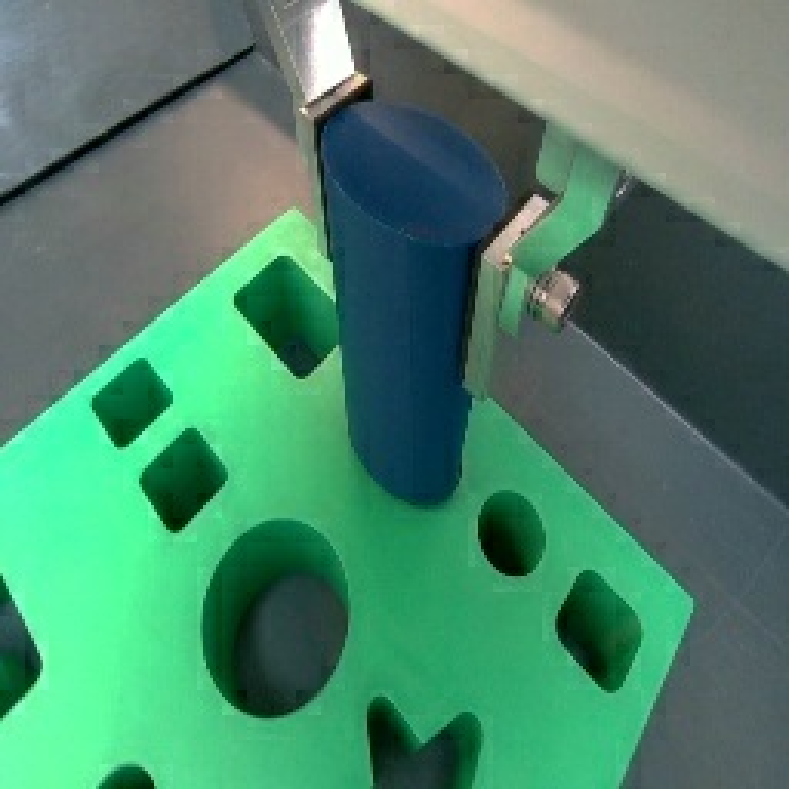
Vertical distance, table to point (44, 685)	48 mm.
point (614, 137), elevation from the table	183 mm.
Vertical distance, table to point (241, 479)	49 mm.
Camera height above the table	225 mm.
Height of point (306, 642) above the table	0 mm.
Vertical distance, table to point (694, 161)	185 mm.
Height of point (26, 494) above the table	48 mm.
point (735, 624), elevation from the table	0 mm.
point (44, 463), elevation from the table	48 mm.
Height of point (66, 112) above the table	16 mm.
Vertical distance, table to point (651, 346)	17 mm.
